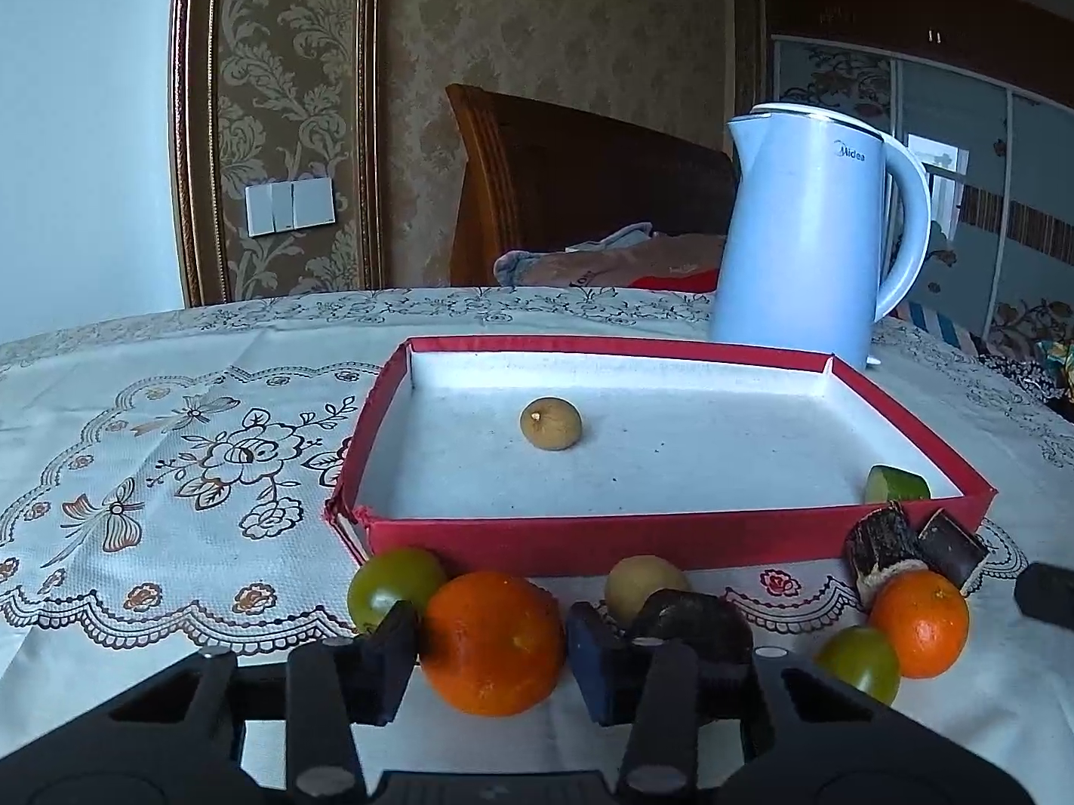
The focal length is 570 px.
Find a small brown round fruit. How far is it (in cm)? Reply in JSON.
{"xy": [550, 422], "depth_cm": 29.0}
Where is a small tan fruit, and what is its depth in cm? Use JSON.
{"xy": [634, 578], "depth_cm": 18.6}
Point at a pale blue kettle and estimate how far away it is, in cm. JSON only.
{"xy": [806, 231], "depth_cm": 36.3}
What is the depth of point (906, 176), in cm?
34.6
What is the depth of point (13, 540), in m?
0.22
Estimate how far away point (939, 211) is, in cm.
230.7
